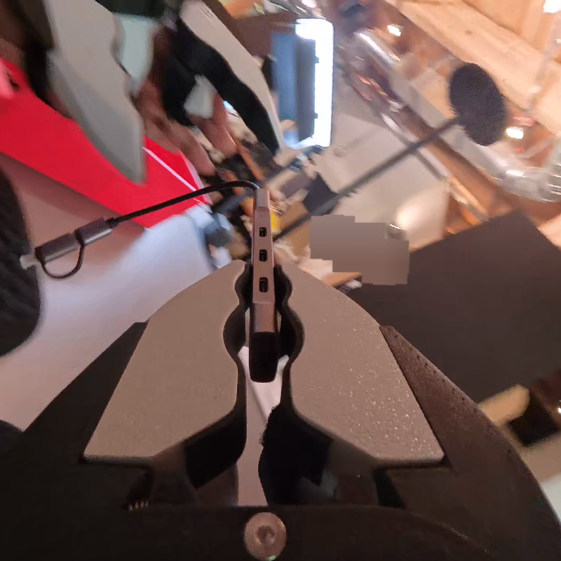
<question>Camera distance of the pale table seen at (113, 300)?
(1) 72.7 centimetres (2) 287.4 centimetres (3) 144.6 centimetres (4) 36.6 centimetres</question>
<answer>4</answer>
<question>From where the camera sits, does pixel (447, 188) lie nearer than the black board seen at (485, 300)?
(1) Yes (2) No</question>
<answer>2</answer>
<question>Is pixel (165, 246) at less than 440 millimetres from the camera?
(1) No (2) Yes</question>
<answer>1</answer>
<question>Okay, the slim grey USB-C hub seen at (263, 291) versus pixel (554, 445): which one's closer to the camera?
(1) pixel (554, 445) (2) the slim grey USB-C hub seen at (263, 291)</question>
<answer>2</answer>
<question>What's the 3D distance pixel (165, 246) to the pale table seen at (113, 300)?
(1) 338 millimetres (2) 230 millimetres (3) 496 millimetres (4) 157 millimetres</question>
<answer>2</answer>
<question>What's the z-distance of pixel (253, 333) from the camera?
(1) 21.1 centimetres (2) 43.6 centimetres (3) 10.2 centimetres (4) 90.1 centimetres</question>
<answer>3</answer>
